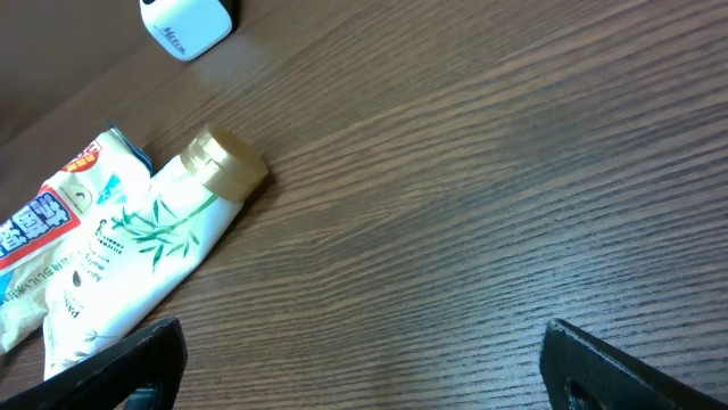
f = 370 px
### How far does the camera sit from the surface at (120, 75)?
55.7 centimetres

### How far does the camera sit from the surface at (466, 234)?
16.4 centimetres

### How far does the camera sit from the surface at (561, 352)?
8.5 centimetres

